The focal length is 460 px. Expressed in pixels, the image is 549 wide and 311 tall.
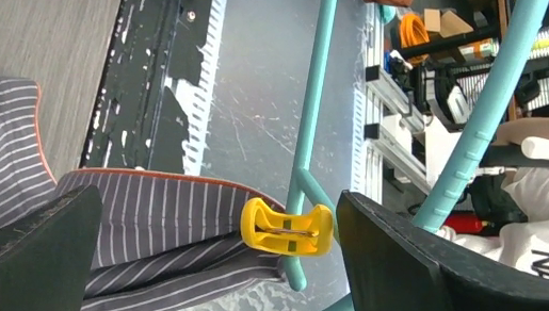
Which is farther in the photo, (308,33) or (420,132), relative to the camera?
(420,132)

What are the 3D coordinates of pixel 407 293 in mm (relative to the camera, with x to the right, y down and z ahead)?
(27, 28, 97)

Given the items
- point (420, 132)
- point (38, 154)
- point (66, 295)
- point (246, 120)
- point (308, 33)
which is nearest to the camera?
point (66, 295)

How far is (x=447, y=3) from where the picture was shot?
509.4cm

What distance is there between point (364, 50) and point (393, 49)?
9.380 ft

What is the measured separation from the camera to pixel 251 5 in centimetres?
56.8

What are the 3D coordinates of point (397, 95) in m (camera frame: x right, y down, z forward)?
(0.230, -0.115, 0.903)

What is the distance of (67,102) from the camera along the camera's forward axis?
0.341 meters

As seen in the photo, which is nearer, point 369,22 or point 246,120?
point 246,120

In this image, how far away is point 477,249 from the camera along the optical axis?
3.696 ft

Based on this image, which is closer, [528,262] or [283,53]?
[283,53]

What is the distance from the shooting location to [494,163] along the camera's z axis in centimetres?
101.6

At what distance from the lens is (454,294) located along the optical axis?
79 mm

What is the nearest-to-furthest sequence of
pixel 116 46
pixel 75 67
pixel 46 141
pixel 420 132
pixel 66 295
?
1. pixel 66 295
2. pixel 46 141
3. pixel 75 67
4. pixel 116 46
5. pixel 420 132

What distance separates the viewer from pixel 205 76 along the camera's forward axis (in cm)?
47.8

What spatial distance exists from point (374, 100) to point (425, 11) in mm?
3711

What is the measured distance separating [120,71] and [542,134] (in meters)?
0.872

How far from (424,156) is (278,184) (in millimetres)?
555

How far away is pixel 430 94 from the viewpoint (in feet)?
13.156

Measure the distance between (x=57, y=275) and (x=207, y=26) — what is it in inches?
16.65

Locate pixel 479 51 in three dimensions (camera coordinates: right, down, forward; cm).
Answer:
(165.2, -85.0, 392.1)

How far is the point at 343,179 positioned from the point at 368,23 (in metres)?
0.344

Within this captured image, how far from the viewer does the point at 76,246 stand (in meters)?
0.119
